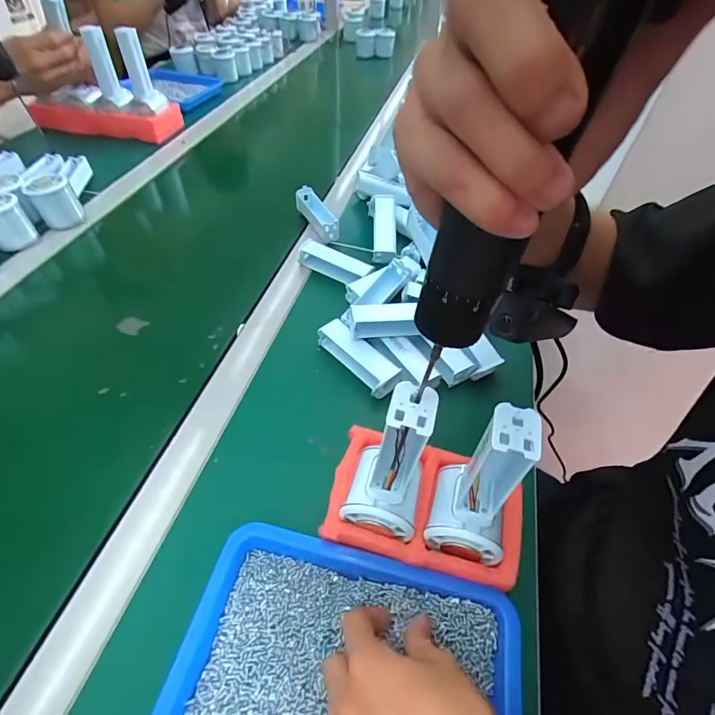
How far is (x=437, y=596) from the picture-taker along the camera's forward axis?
0.30m

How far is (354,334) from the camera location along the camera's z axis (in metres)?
0.44

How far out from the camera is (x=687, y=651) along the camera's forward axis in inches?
9.94

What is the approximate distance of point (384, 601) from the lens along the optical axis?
30.1 cm

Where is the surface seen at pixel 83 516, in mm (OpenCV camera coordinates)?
(-535, 310, 796)

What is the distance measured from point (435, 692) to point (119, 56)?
1.03 m

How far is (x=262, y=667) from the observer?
0.903ft

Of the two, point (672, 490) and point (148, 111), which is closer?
point (672, 490)

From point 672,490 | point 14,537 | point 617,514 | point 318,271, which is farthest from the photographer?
point 14,537

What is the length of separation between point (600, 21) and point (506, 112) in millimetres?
29

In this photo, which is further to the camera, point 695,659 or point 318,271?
point 318,271

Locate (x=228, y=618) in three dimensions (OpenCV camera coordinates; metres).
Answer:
(-0.091, 0.184, 0.288)

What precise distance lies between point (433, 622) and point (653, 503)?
0.24 metres

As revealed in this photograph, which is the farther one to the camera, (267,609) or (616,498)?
(616,498)

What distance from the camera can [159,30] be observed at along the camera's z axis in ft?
4.58

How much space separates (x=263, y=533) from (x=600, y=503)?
0.33 m

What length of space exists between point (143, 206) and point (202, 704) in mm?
1129

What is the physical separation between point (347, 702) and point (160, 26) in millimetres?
1864

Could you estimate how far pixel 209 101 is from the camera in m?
1.02

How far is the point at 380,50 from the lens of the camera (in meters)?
1.38

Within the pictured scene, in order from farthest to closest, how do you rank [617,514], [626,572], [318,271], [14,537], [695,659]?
1. [14,537]
2. [318,271]
3. [617,514]
4. [626,572]
5. [695,659]

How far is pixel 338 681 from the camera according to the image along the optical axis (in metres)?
0.23

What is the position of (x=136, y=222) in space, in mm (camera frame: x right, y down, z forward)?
(-617, -378, 1144)
